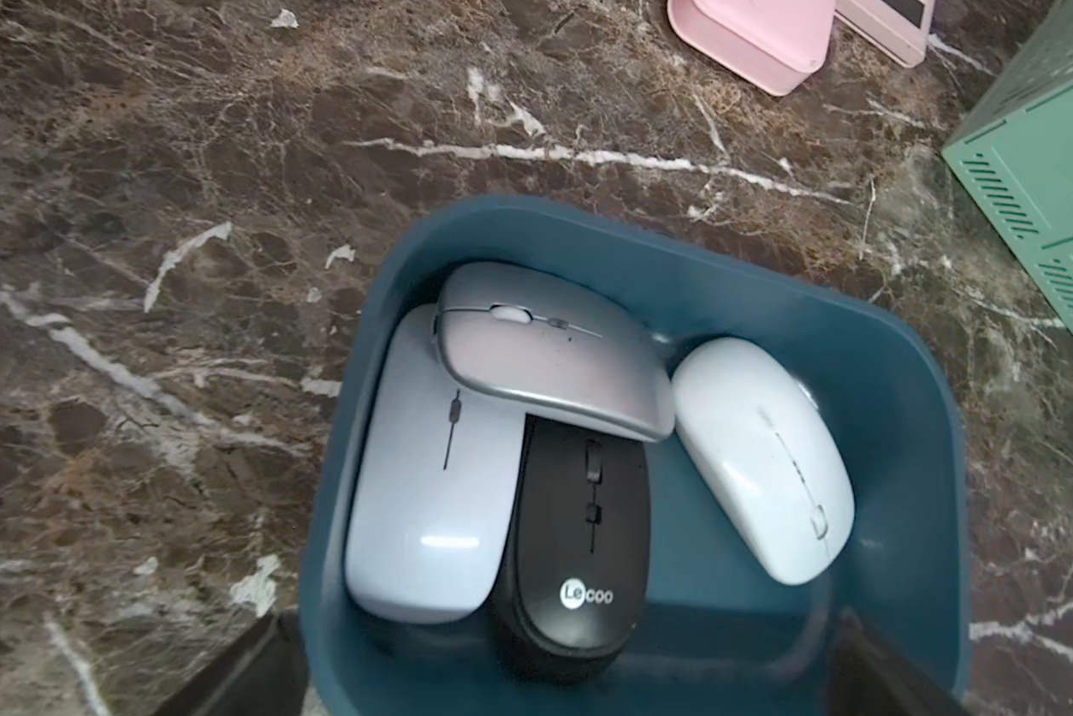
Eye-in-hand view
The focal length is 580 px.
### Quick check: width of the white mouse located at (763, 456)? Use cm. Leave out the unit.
6.0

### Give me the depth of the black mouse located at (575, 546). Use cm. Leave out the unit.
21.3

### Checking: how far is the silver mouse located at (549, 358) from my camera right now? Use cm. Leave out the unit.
21.1

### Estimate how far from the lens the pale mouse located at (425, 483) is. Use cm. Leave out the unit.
20.3

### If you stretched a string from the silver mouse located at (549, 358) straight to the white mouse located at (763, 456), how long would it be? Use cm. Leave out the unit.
10.6

